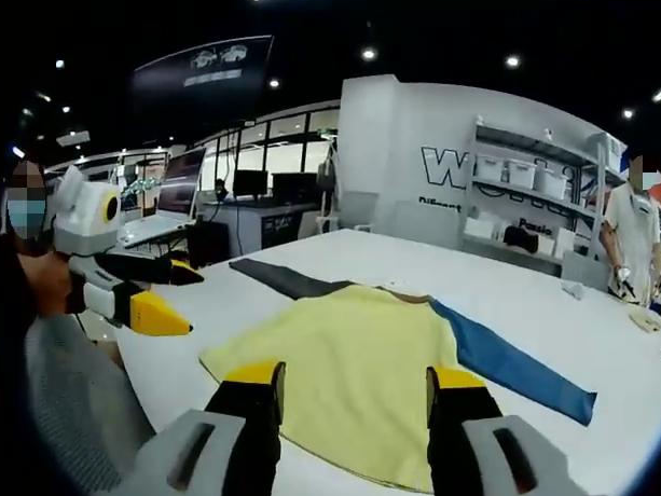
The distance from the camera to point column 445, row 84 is 2.04m.
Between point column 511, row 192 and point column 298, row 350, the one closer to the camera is point column 298, row 350.
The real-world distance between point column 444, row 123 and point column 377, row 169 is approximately 1.05m.
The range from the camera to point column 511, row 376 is 0.23m.
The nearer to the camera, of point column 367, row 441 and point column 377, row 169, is point column 367, row 441.
